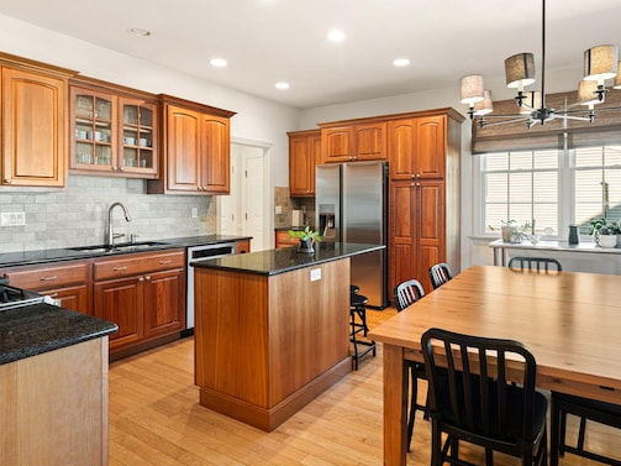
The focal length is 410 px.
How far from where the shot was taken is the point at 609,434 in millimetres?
2313

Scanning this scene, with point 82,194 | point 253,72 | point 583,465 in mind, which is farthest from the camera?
point 253,72

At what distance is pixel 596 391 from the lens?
1.36 metres

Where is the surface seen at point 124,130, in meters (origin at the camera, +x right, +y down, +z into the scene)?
(-1.75, -0.97, 4.00)

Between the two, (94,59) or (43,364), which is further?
(94,59)

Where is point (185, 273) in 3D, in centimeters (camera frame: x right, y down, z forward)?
(-122, 40, 412)

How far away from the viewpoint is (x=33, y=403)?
1257mm

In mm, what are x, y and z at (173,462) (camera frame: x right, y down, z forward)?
(-708, 1195, 2185)

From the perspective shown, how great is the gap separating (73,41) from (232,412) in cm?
352

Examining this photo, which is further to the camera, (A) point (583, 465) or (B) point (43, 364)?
(A) point (583, 465)

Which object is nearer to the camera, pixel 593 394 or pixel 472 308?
pixel 593 394

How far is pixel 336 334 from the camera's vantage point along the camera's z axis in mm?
3126

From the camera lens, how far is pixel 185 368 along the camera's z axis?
343 cm

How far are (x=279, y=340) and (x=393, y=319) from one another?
0.87 meters

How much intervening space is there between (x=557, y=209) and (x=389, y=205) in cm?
195

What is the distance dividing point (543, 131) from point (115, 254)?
463cm

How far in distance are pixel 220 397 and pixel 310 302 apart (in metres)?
0.84

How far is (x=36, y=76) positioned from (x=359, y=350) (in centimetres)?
342

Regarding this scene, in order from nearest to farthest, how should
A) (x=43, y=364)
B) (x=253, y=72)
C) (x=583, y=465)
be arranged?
(x=43, y=364) → (x=583, y=465) → (x=253, y=72)

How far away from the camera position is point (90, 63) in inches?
156

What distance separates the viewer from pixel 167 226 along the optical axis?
467cm

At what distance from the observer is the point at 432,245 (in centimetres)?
484

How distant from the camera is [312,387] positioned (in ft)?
9.33
